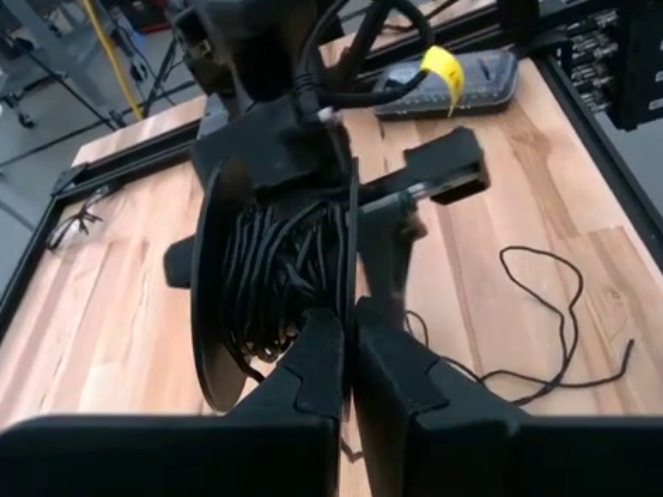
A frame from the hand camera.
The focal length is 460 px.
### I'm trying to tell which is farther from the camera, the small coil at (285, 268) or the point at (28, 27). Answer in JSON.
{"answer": "point at (28, 27)"}

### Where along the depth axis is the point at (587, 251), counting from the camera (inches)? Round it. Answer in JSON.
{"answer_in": 15}

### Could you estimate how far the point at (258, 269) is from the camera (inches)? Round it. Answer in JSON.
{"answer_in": 5}

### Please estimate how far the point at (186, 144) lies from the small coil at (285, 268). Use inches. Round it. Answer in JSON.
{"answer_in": 25}

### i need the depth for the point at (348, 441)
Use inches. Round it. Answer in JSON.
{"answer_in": 14}

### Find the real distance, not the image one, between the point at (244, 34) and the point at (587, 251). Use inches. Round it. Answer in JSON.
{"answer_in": 12}

